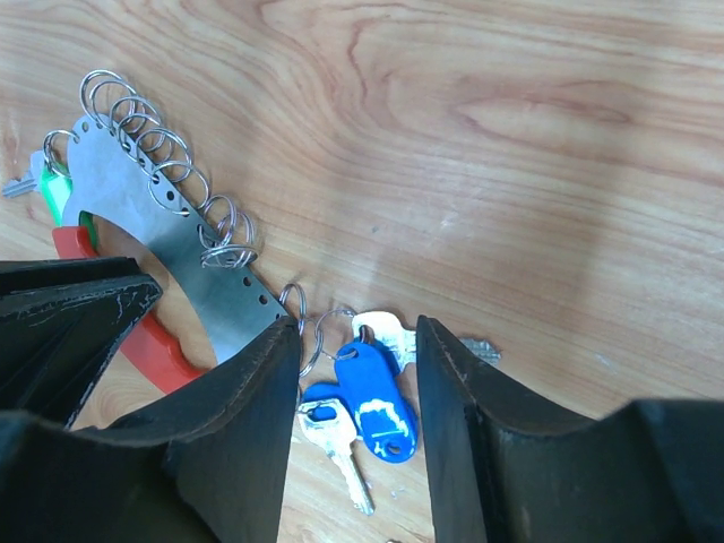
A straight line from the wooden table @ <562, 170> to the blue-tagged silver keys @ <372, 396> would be 0.100 meters long.
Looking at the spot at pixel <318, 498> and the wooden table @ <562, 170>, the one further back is the spot at pixel <318, 498>.
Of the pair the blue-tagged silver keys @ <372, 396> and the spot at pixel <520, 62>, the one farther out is the blue-tagged silver keys @ <372, 396>.
